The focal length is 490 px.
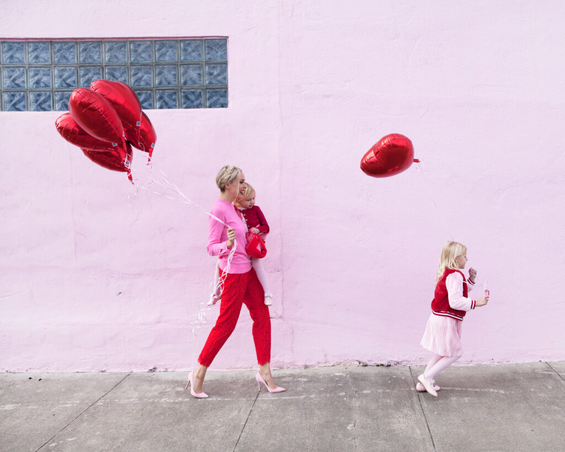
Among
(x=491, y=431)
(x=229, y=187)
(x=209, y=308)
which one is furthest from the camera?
(x=209, y=308)

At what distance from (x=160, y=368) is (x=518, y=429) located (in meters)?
2.90

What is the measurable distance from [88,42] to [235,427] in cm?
354

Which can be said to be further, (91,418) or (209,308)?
(209,308)

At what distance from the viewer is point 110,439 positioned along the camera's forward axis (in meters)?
3.20

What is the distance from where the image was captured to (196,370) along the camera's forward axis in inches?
149

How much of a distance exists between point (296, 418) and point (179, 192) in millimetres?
2068

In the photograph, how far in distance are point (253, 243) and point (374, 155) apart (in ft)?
3.53

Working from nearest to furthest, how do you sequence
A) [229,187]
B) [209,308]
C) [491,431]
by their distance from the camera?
[491,431], [229,187], [209,308]

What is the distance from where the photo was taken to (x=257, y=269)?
3.84m

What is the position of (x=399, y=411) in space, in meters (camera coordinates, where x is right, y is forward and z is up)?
(0.81, 3.41, -1.29)

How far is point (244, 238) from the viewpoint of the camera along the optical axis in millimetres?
3707

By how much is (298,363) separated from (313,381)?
14.1 inches

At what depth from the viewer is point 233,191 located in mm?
3666

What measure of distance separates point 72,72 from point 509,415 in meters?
4.53

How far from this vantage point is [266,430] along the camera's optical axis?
3229 mm

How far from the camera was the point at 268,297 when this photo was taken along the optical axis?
12.6ft

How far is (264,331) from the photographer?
3816 mm

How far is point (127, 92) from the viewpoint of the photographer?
136 inches

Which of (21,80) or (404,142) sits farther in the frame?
(21,80)

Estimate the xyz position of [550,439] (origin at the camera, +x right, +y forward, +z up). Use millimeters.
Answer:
(1625, 2963, -1293)

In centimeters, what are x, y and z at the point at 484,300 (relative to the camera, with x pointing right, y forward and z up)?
(143, 346, -53)

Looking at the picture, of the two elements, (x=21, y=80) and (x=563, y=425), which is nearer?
(x=563, y=425)
